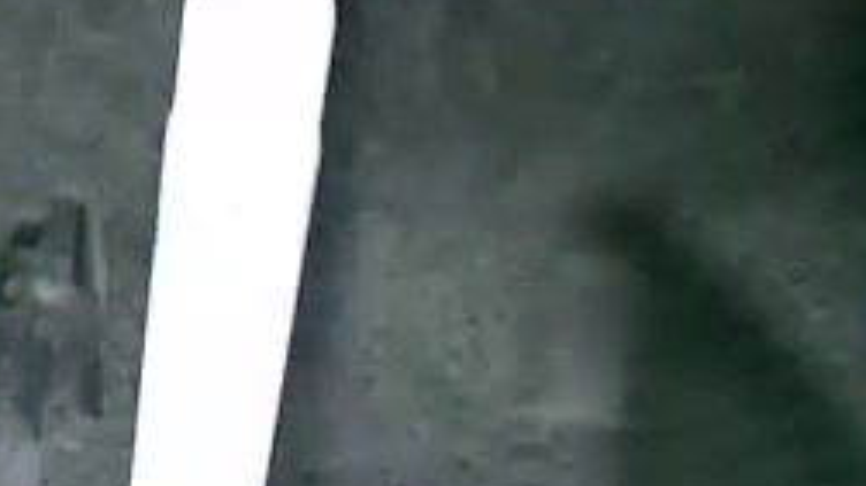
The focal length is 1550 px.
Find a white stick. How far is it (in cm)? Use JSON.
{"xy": [236, 184], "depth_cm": 13.0}
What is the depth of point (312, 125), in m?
0.13
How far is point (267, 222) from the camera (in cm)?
13.2
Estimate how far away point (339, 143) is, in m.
0.13
